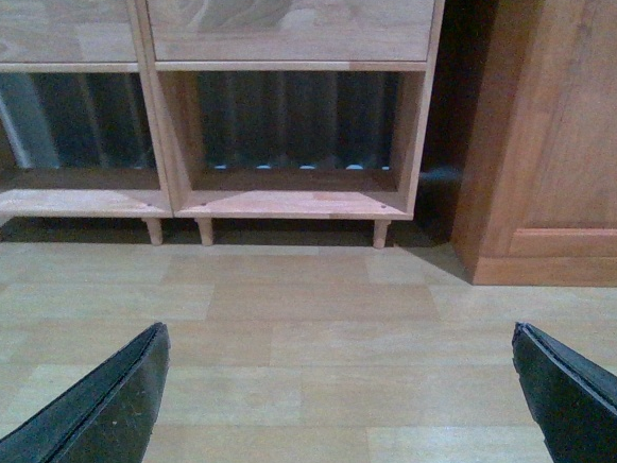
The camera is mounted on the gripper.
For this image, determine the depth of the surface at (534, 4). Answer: 29.8 inches
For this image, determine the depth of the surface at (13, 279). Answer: 38.6 inches
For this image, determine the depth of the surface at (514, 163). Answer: 33.8 inches
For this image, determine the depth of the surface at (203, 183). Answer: 49.9 inches
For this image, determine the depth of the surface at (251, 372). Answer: 29.9 inches
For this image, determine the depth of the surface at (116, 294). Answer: 37.0 inches
